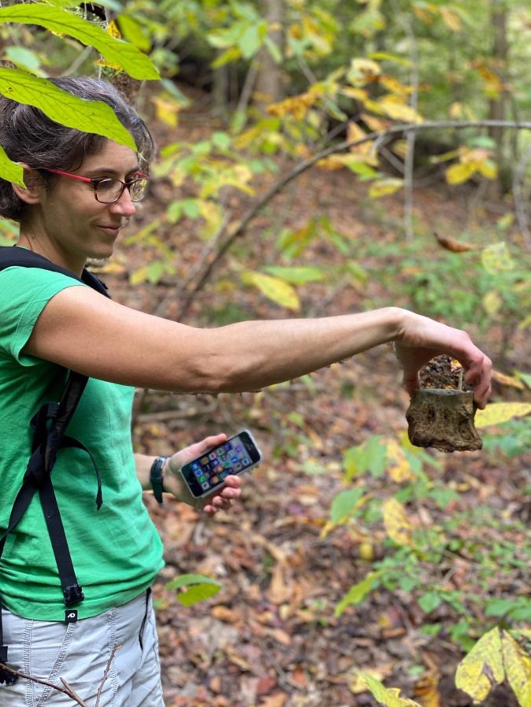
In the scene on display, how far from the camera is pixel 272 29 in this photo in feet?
17.4

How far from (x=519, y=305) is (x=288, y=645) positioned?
3.80 m

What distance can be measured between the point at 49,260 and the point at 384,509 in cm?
211

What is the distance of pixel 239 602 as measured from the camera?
3.58 metres

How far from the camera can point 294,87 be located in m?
12.0

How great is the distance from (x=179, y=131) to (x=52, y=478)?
9.86 m

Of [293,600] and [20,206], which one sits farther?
[293,600]

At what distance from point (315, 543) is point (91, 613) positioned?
110 inches

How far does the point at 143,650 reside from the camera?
171cm

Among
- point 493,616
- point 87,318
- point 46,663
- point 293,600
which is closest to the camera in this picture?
point 87,318

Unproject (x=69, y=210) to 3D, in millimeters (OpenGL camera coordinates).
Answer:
(-415, 303, -1412)

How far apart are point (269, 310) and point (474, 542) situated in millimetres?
3728

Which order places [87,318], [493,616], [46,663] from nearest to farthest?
[87,318] < [46,663] < [493,616]

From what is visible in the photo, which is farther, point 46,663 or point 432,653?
point 432,653

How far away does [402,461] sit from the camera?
3063 mm

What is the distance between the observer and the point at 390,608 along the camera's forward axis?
3.60 metres

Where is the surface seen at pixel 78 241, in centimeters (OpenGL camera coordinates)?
(-41, 24, -145)

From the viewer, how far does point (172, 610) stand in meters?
3.39

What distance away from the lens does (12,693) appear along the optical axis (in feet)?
4.70

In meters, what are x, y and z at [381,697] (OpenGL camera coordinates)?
(0.25, -0.75, -1.45)

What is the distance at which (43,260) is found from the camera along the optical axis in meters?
1.29

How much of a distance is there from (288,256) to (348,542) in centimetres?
186
